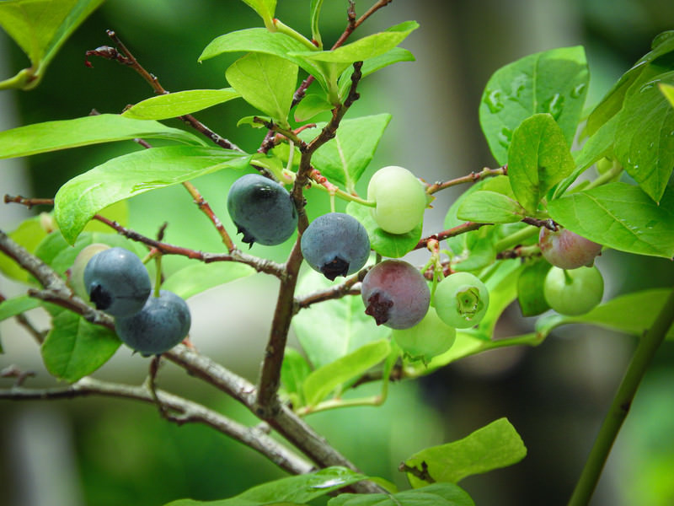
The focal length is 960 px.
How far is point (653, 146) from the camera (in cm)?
15.0
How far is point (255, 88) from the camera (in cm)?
15.7
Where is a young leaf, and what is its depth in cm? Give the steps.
Pixel: (135, 180)
Opposite edges: (54, 207), (249, 155)
Span in pixels = sqrt((249 - 54)^2 + (207 - 155)^2) = 202 px
True span ≈ 3.2 cm
Distance = focal length * true span / span in pixels = 960 * 3.2 / 202 = 15.2 cm
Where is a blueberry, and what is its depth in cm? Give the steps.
Pixel: (156, 325)
Opposite edges: (122, 341), (189, 308)
Span in pixels = sqrt((189 - 122)^2 + (341 - 308)^2) = 75 px
True span ≈ 1.5 cm
Distance = focal length * true span / span in pixels = 960 * 1.5 / 75 = 19.2 cm
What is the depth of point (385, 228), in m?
0.161
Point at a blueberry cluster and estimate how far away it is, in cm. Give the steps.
Pixel: (133, 300)
Opposite edges: (83, 250), (175, 344)
Span in pixels = sqrt((175 - 83)^2 + (344 - 250)^2) = 132 px
True span ≈ 2.6 cm
Distance = focal length * true span / span in pixels = 960 * 2.6 / 132 = 18.9 cm
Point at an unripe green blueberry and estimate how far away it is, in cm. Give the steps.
Pixel: (397, 199)
Opposite edges: (387, 167), (406, 233)
Span in pixels = sqrt((406 - 387)^2 + (233 - 167)^2) = 69 px
True span ≈ 1.1 cm
Distance = focal length * true span / span in pixels = 960 * 1.1 / 69 = 15.3 cm
